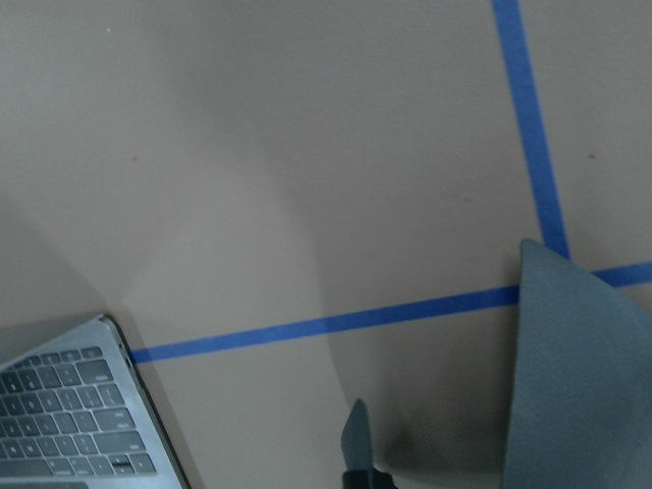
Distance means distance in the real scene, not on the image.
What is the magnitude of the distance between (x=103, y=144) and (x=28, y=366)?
177 mm

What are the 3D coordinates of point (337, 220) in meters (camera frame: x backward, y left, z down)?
(-0.242, -0.006, -0.011)

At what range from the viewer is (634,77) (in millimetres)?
189

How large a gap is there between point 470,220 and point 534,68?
0.07 meters

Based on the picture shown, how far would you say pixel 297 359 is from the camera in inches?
10.85

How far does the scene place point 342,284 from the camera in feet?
0.83

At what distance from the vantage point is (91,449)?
338 millimetres

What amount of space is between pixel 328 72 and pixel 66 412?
29.5cm

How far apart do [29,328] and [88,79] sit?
178 millimetres

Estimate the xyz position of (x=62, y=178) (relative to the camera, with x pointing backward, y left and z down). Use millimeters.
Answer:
(-281, 158, -38)

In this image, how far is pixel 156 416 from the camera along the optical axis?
32.3cm

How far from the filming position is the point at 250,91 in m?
0.23

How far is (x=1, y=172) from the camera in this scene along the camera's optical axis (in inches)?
11.51

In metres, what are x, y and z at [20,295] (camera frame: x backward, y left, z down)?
(-0.321, 0.209, 0.036)

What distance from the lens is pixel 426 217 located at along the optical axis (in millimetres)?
229

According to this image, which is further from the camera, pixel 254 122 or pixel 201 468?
pixel 201 468

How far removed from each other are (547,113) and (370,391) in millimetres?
171

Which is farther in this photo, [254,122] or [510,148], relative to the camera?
[254,122]

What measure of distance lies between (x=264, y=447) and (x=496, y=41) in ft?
0.88

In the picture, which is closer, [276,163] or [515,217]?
[515,217]

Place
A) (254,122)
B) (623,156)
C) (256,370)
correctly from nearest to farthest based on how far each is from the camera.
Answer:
(623,156)
(254,122)
(256,370)

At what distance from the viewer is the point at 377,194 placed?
0.762ft

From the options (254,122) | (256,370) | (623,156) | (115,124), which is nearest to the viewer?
(623,156)
